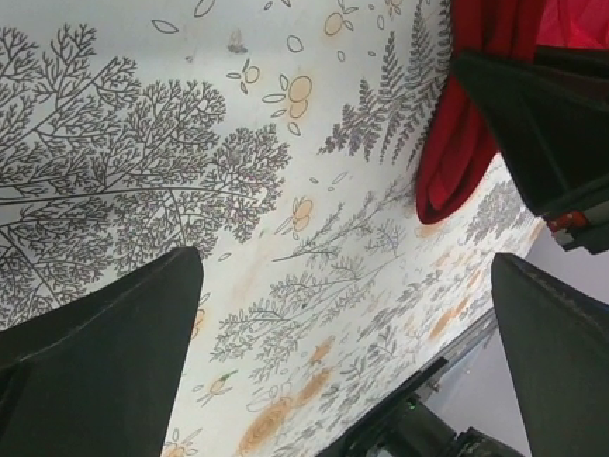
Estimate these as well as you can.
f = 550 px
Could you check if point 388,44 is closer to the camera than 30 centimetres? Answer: yes
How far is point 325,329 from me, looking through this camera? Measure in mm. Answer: 321 millimetres
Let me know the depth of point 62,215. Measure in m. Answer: 0.145 metres
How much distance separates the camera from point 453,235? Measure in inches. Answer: 16.2 inches
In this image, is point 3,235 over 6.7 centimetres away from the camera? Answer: yes
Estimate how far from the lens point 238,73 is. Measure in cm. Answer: 16.1 centimetres
